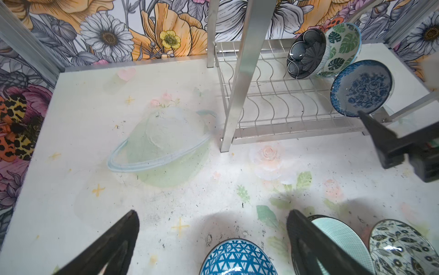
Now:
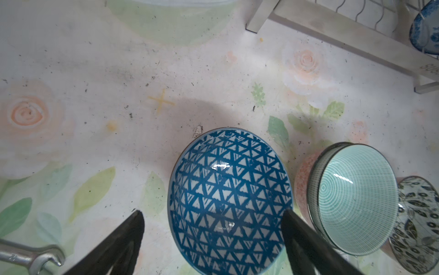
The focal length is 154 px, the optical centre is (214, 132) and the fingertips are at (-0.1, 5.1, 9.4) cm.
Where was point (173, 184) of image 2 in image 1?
out of view
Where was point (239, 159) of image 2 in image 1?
[240, 256]
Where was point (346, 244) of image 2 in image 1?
out of view
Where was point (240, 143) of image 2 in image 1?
[236, 247]
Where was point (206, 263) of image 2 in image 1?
out of view
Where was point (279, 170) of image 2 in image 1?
[266, 261]
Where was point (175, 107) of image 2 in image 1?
[190, 227]
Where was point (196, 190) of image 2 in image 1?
out of view
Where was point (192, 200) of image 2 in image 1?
out of view
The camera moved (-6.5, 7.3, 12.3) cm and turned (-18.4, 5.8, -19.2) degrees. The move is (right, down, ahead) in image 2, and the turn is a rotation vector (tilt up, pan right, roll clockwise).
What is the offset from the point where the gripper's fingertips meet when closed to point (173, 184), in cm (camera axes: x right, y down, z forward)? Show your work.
Match in image 1: out of view, so can't triangulate
Depth by eye ≈ 12.6 cm
Right of the camera ≈ -3.3 cm
Down from the camera ≈ 3.9 cm
From the fingertips = (right, down, depth) − fingertips = (-3.3, 3.9, 12.6) − (-0.1, 5.1, 9.4) = (-3.2, -1.2, 3.2) cm
Is that point where the fingertips would close? no
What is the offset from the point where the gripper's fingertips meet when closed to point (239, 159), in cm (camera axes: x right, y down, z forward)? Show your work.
Match in image 1: (240, 256)
Lens distortion: small, but non-square pixels can throw off triangulation
Depth by eye ≈ 18.3 cm
Right of the camera ≈ 3.0 cm
Down from the camera ≈ 2.9 cm
From the fingertips = (right, down, depth) − fingertips = (3.0, 2.9, 18.3) − (-0.1, 5.1, 9.4) = (3.1, -2.2, 8.9) cm
Is that point where the fingertips would close? no
